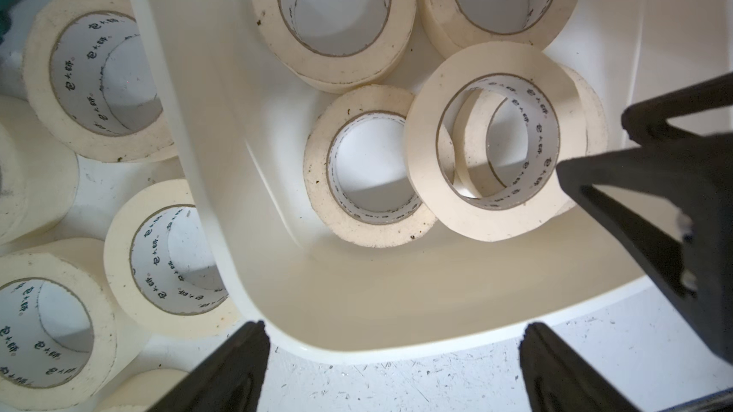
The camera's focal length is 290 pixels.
To back away from the art tape roll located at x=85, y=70, should the gripper move toward the right or left side of the image?
A) left B) right

B

Suppose the art tape roll were carried across to the other side of the gripper. Would the gripper then be to the left of it, as the camera sees it?
A) no B) yes

B

